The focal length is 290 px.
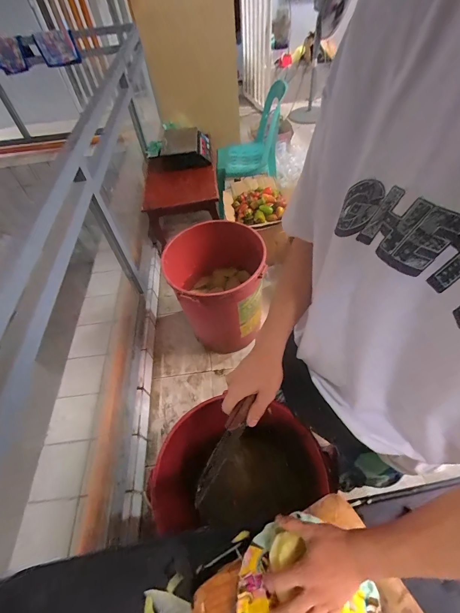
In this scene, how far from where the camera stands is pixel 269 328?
0.456 m

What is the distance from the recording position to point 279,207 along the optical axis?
1.684 metres

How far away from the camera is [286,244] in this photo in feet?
5.547

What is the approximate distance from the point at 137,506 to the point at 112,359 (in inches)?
26.85

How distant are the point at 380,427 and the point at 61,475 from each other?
1278mm

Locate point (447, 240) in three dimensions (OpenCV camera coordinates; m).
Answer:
(0.161, -0.049, 0.217)

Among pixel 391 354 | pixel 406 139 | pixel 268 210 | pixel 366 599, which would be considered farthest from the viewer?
pixel 268 210

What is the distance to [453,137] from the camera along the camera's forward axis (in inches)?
7.38

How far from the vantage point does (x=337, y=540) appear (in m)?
0.416

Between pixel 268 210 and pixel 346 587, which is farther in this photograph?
pixel 268 210

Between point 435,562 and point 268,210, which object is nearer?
point 435,562

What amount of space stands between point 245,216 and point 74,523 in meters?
1.568

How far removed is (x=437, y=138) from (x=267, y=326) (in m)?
0.310

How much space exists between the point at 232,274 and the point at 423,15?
4.237ft

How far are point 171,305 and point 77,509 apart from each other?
3.401 ft

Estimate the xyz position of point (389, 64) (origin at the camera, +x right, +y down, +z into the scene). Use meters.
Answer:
(0.117, -0.177, 0.214)

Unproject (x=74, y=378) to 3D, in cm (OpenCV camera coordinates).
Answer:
(-75.0, 34.5, 141.2)

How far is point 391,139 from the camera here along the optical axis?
22.6 centimetres

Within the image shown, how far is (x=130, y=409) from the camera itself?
1297 mm

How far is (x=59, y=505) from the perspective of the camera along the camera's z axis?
1111mm

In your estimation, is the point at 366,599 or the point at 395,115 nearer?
the point at 395,115

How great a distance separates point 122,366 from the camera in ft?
4.784

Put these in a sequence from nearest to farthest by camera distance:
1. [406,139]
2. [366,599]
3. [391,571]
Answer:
[406,139] → [391,571] → [366,599]
